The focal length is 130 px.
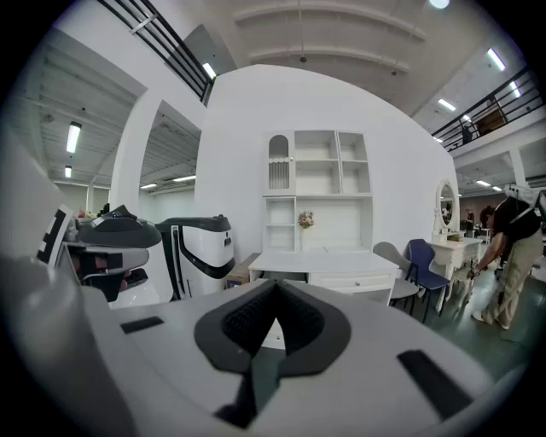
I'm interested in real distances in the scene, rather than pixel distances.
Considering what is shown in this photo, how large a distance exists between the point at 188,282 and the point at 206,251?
0.953ft

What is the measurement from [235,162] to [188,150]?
79.06 inches

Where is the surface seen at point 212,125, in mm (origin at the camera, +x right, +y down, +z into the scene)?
(-917, -1344, 1532)

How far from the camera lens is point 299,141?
1.267 metres

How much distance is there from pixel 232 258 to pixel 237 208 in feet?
1.820

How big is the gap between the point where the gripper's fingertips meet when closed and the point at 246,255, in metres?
1.427

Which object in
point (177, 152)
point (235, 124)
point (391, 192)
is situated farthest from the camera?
point (177, 152)

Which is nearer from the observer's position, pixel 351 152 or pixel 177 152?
pixel 351 152

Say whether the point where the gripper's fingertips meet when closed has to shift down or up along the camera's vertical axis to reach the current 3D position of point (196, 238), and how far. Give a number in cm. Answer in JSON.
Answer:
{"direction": "down", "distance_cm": 9.7}

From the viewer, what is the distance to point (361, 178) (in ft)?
3.777

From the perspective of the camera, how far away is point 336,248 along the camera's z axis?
3.848 feet

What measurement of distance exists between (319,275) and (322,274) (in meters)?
0.021

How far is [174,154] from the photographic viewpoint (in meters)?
2.488

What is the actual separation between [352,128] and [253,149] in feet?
4.021

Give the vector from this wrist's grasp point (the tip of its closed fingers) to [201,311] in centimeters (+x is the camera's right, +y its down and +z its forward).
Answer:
(-3.4, -0.1, -4.9)

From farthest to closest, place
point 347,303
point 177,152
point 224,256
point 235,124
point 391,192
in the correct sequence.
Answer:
point 177,152
point 235,124
point 391,192
point 224,256
point 347,303

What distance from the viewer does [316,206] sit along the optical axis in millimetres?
1322

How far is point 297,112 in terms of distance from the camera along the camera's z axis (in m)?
1.328

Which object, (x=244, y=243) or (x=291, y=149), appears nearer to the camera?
(x=291, y=149)

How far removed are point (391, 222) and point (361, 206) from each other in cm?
44.0

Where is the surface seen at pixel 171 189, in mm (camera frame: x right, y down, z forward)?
(-3603, -1000, 3760)

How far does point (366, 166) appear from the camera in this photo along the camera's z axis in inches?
40.61

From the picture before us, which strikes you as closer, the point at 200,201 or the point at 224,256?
the point at 224,256

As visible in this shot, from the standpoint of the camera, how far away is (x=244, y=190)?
143.5 centimetres

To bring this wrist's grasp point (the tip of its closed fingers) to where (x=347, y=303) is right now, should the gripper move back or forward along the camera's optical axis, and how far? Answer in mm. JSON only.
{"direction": "back", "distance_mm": 42}

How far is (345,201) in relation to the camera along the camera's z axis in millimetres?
1270

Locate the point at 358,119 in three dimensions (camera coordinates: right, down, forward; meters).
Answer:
(1.043, -1.245, 1.214)
